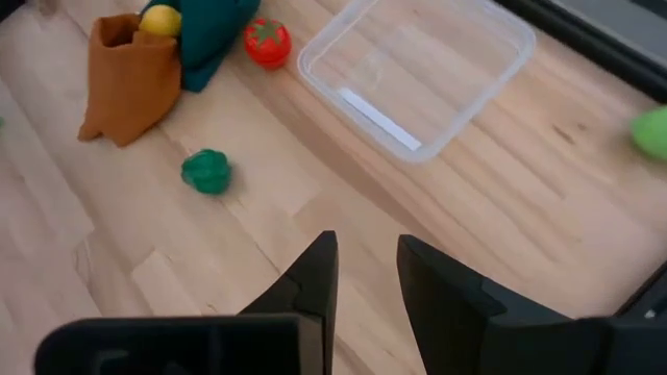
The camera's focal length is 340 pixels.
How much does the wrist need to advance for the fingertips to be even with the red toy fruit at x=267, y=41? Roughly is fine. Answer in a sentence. That'd be 32 centimetres.
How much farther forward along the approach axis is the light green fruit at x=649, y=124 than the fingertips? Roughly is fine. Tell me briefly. 21 centimetres in the pointing direction.
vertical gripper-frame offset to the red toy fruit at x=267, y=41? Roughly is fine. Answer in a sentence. Go 8 centimetres up.
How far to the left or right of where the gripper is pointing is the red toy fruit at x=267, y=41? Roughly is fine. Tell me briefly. Something like 9 centimetres left.
